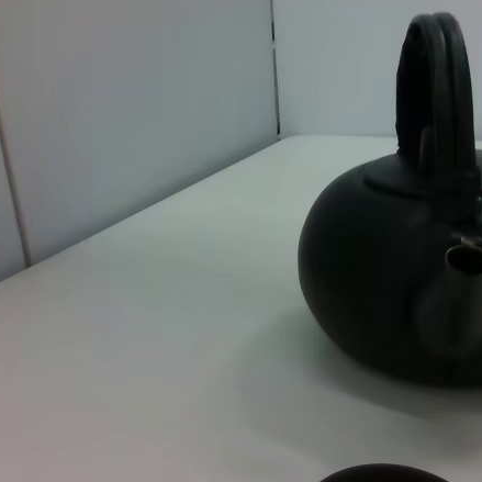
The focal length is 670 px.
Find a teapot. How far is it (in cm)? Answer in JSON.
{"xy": [466, 287], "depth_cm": 22.7}
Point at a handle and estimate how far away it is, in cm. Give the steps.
Pixel: (434, 80)
Opposite edges: (425, 14), (442, 199)
Size in the image = √((442 - 425)² + (199 - 14)²) = 186 px
Real size ≈ 7.8 cm
Distance = focal length × real size / size in the image = 670 × 7.8 / 186 = 28.1 cm
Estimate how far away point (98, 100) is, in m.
0.52
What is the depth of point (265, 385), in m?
0.31
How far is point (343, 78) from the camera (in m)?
0.74
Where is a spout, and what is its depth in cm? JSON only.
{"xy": [454, 314], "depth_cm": 24.1}
